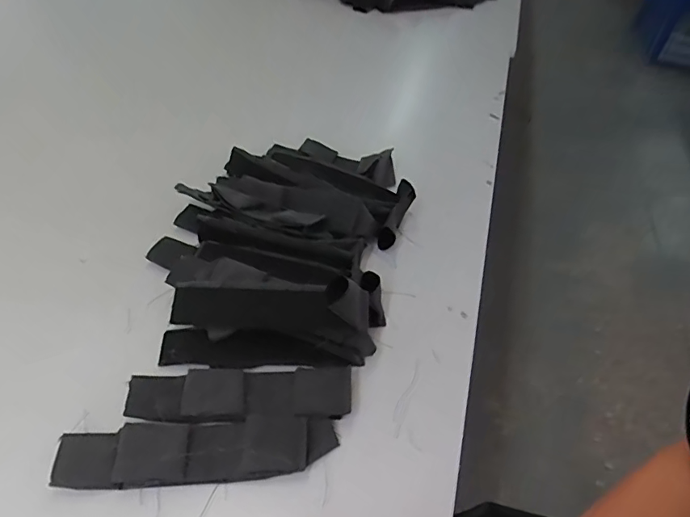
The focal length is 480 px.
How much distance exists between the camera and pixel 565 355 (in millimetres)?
1454

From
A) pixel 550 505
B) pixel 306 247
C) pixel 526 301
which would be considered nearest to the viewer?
pixel 306 247

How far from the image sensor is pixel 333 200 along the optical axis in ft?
1.974

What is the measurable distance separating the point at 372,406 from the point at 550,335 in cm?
118.7

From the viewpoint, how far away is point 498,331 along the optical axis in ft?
4.777

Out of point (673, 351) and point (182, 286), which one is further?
point (673, 351)

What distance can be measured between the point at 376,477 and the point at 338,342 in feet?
0.404

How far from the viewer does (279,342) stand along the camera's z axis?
47.4cm

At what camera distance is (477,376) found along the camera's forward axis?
139.6cm

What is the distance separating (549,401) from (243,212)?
1158mm

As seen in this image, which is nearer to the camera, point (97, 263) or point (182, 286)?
point (182, 286)

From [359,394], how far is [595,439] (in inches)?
43.23

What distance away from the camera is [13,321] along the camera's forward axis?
19.57 inches

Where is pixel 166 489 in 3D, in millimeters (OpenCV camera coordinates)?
(-143, 184, 383)

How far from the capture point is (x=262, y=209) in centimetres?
59.2

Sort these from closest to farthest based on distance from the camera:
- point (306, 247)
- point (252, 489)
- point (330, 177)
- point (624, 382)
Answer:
point (252, 489) < point (306, 247) < point (330, 177) < point (624, 382)

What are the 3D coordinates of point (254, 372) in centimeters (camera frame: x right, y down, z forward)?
(-8.5, 10.8, 45.5)

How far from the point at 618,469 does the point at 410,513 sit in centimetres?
110.1

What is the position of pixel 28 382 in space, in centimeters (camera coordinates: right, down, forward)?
(-31.1, 12.2, 47.3)

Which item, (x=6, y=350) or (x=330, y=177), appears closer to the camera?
(x=6, y=350)

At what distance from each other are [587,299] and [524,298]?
222mm

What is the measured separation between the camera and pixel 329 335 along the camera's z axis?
1.498 ft

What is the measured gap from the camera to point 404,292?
1.835 feet
